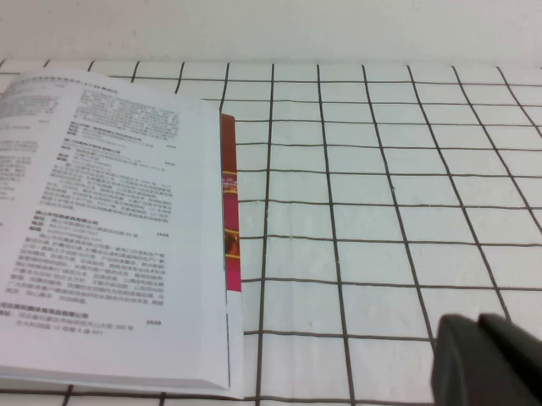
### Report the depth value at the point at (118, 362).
26.2 cm

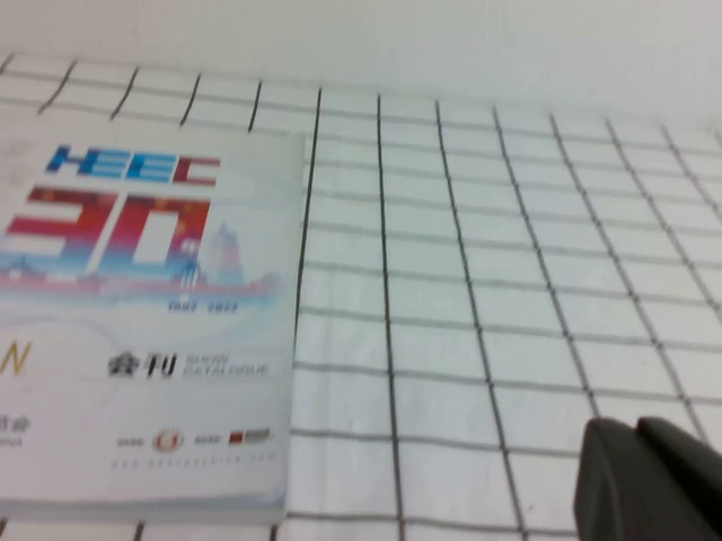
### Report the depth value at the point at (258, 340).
31.7 cm

